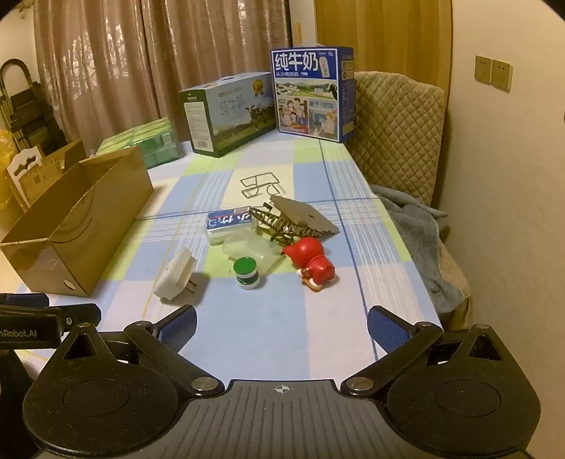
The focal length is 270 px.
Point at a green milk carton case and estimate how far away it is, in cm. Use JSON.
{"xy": [228, 112], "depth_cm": 65.8}
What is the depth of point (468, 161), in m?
0.72
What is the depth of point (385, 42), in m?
0.62
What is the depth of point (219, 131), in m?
0.66
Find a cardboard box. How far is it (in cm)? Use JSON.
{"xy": [61, 244], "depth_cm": 29.6}
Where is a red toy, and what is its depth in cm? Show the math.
Location: (316, 270)
Edges: (297, 242), (324, 282)
Size in pixels = sqrt((324 - 297)^2 + (282 - 242)^2) = 48 px
True size: about 6.4 cm
Distance = focal length * true size / size in pixels = 270 * 6.4 / 48 = 36.0 cm
